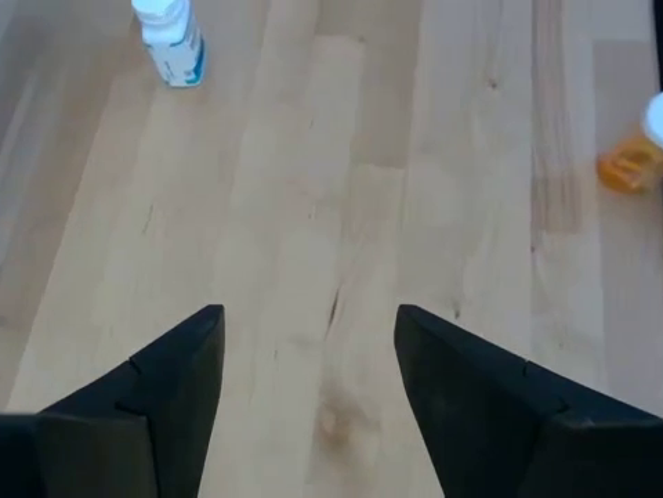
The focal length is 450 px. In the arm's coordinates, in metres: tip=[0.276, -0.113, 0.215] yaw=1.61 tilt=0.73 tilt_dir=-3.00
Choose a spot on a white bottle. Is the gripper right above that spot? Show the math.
White bottle: pixel (170, 28)
Spot straight below the gripper: (313, 397)
Gap right in the image ≈ -0.104 m
Gap up in the image ≈ 0.276 m
Image right, in the arm's axes = (cos(yaw), sin(yaw)) = (cos(1.61), sin(1.61)) = (-0.039, 0.999)
Image up, in the arm's axes = (-sin(yaw), cos(yaw)) = (-0.999, -0.039)
Move = gap right × image right + gap up × image up = -0.104 × (-0.039, 0.999) + 0.276 × (-0.999, -0.039) = (-0.272, -0.115) m
Goal = tip + move = (0.276, -0.113) + (-0.272, -0.115) = (0.004, -0.228) m
Length of the move = √((-0.272)² + (-0.115)²) = 0.295 m
Lined up (within 0.02 m)? 0.295 ≥ 0.02, so no
